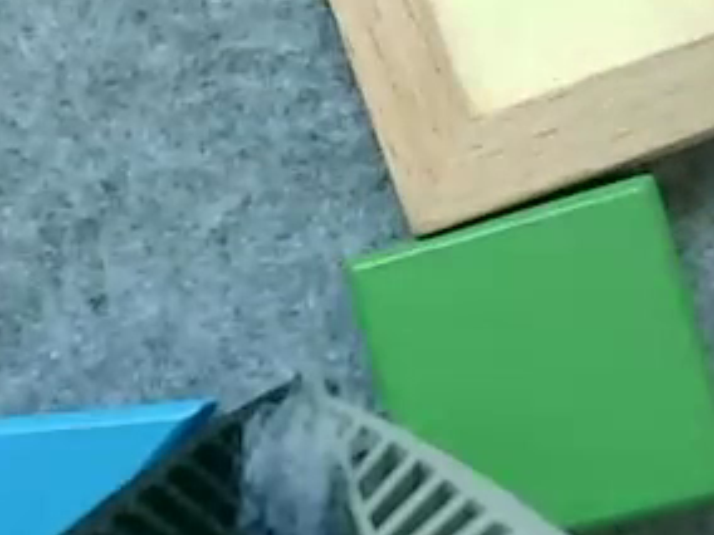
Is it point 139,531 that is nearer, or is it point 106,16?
point 139,531

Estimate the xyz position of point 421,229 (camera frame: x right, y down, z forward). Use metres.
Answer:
(0.007, -0.004, 0.125)

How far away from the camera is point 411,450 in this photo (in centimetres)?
11.3

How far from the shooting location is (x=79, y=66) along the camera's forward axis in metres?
0.141

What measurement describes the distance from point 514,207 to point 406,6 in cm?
2.6

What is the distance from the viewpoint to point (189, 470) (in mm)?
115

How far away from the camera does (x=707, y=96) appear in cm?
12.0

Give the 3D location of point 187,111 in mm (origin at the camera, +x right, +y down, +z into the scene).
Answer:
(-21, -19, 138)

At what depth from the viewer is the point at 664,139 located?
0.394 ft

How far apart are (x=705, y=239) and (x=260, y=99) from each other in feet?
0.178

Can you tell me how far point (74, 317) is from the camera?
0.140m

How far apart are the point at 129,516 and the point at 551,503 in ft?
0.142

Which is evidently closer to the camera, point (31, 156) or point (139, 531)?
point (139, 531)

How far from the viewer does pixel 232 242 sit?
136 millimetres

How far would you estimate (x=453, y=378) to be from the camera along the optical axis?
122 mm

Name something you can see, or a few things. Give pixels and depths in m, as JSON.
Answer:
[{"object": "light blue triangle", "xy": [33, 488], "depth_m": 0.129}, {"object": "green square", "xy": [549, 357], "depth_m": 0.120}]

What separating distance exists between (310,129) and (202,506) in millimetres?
47
